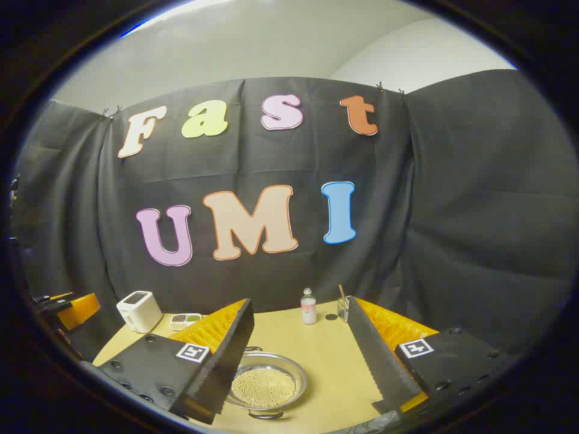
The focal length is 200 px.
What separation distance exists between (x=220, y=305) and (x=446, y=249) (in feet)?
3.56

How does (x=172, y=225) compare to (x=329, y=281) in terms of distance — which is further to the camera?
(x=329, y=281)

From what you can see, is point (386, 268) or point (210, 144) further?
point (386, 268)

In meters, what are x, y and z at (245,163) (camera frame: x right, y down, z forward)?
(-0.203, -0.278, 0.836)

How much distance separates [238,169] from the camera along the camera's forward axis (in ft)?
2.74

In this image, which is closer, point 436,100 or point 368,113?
point 436,100

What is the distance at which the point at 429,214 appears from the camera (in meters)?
0.76

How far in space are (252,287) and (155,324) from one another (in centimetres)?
56.8

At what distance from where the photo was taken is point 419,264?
31.26 inches

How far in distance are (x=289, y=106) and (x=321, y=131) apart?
0.23 m

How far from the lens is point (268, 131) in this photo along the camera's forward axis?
2.809 feet

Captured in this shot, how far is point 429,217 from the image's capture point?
764 millimetres

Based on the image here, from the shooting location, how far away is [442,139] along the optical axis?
2.090 feet

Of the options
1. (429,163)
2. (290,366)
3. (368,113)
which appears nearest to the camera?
(290,366)

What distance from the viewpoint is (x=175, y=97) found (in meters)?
0.78

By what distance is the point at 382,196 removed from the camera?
0.90m

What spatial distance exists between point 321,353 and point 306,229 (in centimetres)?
59.8

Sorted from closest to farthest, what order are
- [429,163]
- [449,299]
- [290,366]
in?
[290,366] → [449,299] → [429,163]

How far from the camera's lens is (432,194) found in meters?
0.74

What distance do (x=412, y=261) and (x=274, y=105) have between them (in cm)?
117.7

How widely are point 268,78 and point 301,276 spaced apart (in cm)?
125.1

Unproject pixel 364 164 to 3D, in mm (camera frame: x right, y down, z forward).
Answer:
(390, -317, 930)

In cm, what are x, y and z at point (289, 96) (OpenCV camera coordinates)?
(-0.8, -74.2, 86.0)
